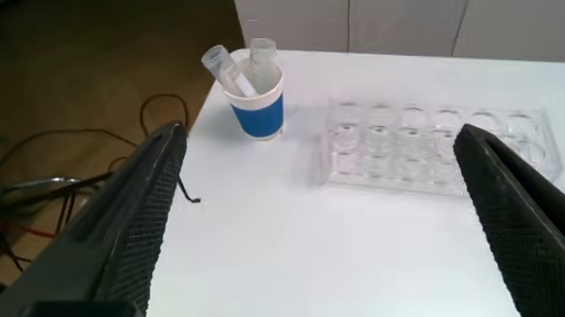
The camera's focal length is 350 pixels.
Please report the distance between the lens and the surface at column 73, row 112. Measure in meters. 1.7 meters
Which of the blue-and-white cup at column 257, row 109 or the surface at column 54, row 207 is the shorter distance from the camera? the blue-and-white cup at column 257, row 109
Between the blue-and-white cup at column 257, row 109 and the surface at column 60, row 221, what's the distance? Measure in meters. 1.0 meters
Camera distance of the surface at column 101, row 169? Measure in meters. 1.5 meters
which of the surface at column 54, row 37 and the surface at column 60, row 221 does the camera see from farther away the surface at column 54, row 37
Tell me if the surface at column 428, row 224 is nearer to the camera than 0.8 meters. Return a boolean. true
